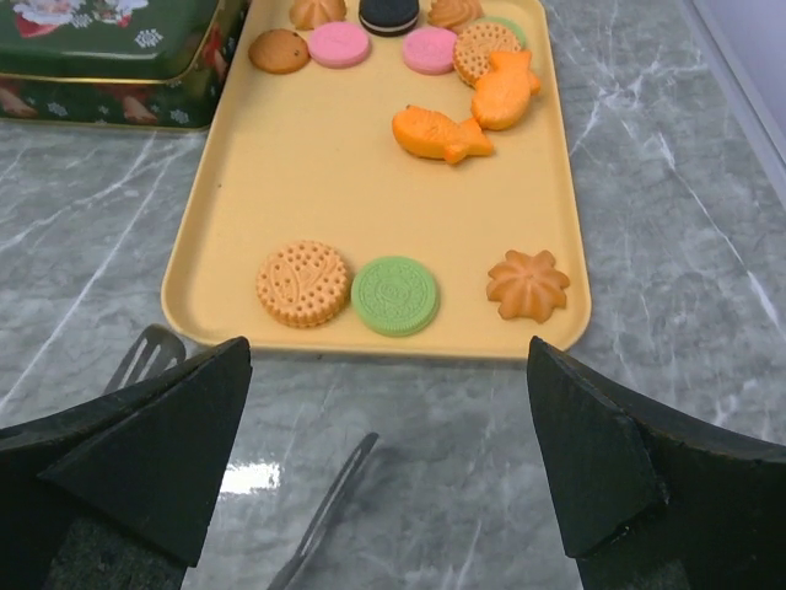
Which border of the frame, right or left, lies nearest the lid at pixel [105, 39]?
left
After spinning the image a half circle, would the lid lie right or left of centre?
right
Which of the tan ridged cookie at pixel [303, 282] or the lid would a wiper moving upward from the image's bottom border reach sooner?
the tan ridged cookie
